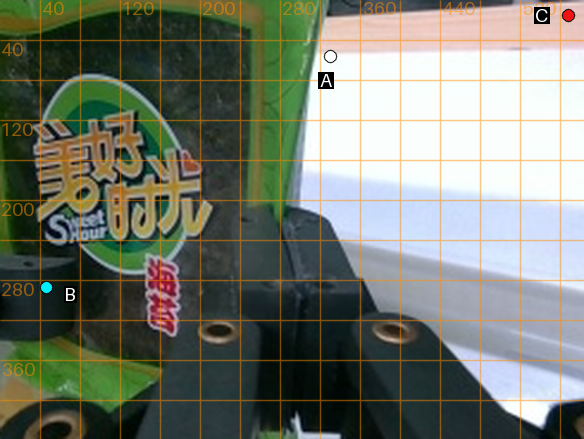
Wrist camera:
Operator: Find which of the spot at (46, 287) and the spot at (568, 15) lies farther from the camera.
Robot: That's the spot at (568, 15).
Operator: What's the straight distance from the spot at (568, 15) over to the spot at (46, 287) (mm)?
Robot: Looks like 402 mm.
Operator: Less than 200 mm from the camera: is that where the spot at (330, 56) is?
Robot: No.
